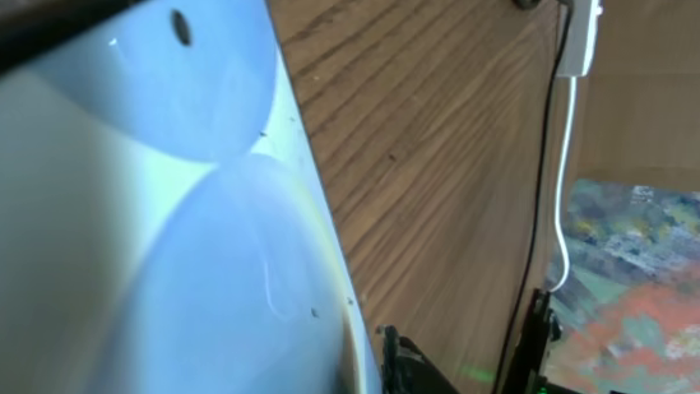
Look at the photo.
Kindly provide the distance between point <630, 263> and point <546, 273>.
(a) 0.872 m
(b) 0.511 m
(b) 0.511 m
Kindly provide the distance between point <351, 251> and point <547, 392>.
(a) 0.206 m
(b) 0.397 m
(b) 0.397 m
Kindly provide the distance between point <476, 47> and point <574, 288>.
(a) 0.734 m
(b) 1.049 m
(b) 1.049 m
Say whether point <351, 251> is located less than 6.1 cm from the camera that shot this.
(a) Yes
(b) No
(b) No
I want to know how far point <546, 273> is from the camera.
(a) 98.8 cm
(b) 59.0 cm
(b) 59.0 cm
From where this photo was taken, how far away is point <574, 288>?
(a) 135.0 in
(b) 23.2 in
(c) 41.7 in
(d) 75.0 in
(c) 41.7 in
